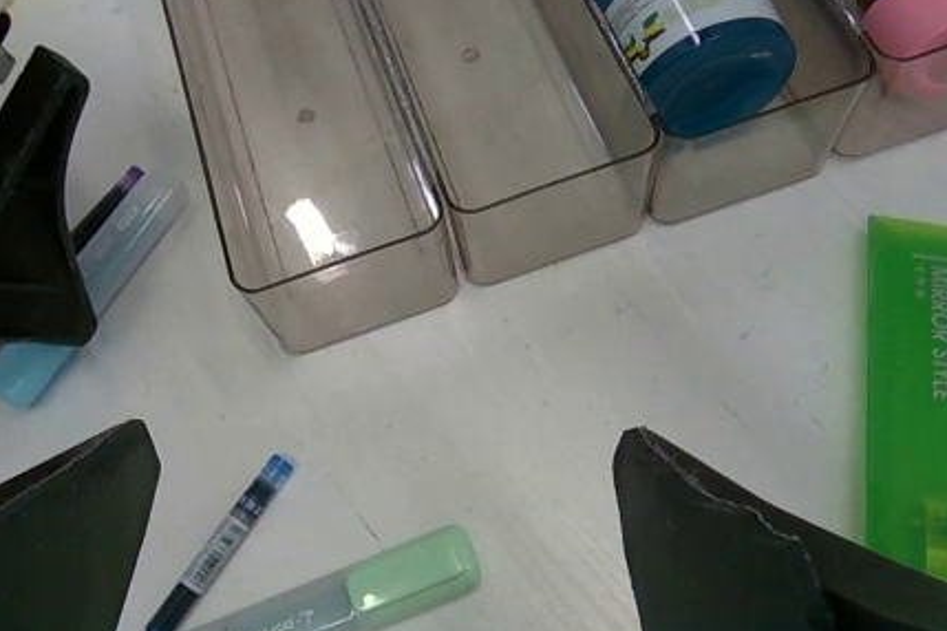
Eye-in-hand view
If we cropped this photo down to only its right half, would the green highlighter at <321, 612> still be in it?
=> no
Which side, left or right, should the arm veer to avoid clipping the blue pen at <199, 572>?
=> right
